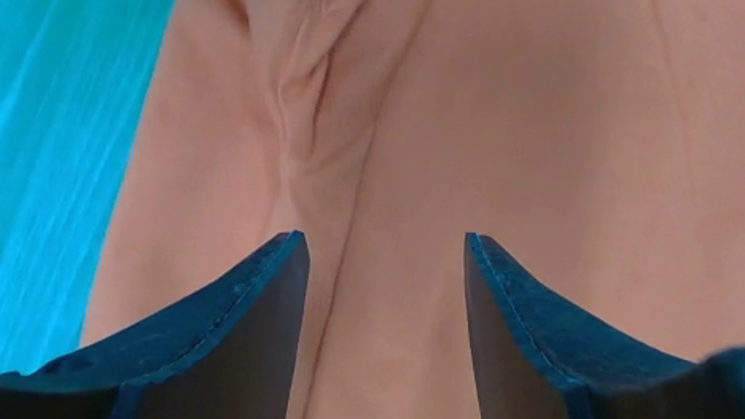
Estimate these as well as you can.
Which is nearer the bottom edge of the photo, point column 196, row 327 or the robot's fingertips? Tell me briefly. Point column 196, row 327 is closer to the bottom edge than the robot's fingertips.
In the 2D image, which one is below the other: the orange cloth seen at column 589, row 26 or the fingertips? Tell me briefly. The fingertips appear below the orange cloth seen at column 589, row 26 in the 2D image.
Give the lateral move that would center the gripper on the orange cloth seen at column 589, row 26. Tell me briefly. From here, 71 mm to the right.
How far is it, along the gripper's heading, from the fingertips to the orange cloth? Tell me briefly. 102 mm.
